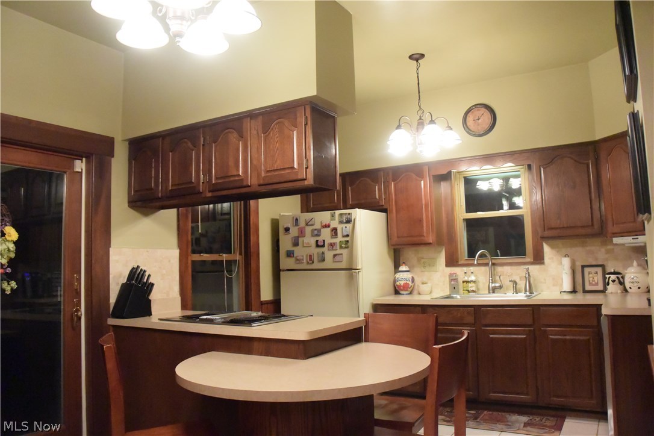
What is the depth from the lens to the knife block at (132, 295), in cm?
340.7
